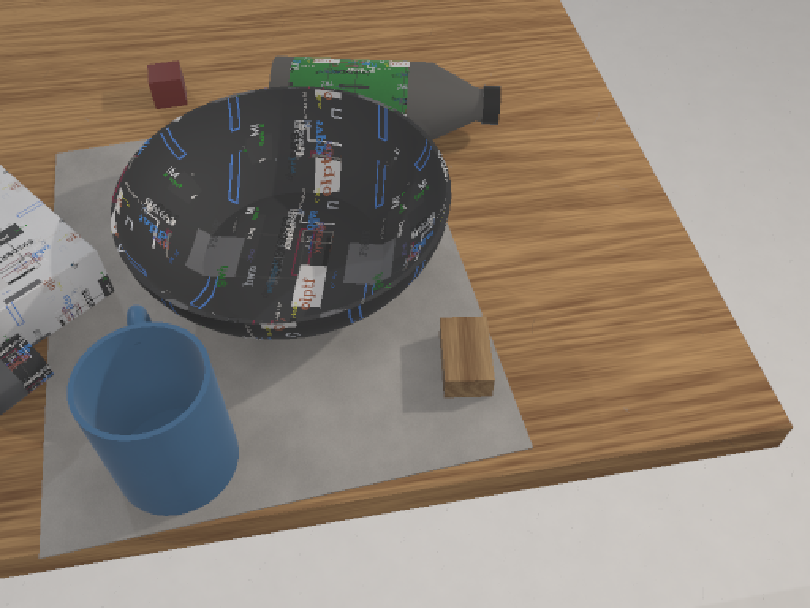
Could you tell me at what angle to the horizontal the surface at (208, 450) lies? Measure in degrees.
90 degrees
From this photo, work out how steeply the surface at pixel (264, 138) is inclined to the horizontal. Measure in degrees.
55 degrees
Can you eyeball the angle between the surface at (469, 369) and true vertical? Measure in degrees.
90 degrees
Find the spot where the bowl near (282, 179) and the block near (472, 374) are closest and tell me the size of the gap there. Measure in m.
0.03 metres
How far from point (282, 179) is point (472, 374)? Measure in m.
0.22 metres
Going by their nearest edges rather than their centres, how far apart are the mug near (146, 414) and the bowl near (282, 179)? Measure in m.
0.01 metres
